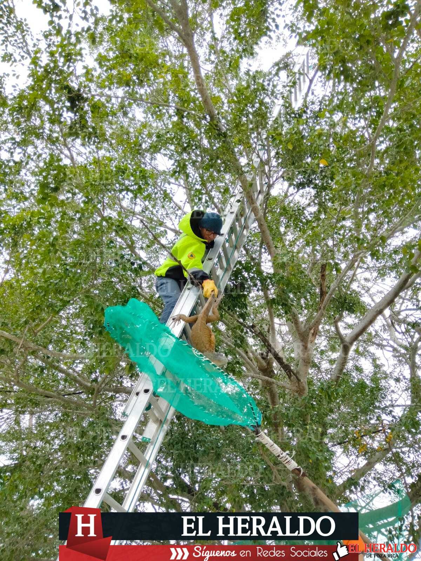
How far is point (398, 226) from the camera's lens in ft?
15.5

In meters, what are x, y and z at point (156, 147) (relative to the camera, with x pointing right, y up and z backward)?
(-0.69, 1.71, -5.95)

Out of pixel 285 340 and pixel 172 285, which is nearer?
pixel 172 285

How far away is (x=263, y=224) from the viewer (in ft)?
16.4

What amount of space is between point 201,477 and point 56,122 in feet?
14.7

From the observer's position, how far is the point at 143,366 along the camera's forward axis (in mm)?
3043

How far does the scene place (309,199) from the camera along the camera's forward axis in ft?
21.3

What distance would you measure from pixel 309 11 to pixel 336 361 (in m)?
4.47

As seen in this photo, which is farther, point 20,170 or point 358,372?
point 358,372

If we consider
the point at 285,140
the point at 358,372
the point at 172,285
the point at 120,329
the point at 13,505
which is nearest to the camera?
the point at 120,329

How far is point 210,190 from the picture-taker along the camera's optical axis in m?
6.11

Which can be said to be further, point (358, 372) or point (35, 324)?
point (358, 372)

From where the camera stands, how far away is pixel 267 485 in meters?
5.04

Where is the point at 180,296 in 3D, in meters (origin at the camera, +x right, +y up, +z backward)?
(-0.24, -0.12, -3.71)

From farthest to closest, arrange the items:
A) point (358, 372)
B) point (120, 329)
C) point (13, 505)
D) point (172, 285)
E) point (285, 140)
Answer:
point (358, 372), point (13, 505), point (285, 140), point (172, 285), point (120, 329)

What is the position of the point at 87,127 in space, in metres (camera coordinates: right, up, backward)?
(-1.24, 1.55, -4.71)

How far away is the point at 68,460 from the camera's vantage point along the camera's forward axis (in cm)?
591

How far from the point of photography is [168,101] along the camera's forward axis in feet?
19.3

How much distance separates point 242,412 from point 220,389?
0.26m

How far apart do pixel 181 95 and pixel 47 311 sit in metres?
2.77

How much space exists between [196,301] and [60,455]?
12.6 ft

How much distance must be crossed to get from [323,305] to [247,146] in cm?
191

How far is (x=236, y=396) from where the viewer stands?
2.99 meters
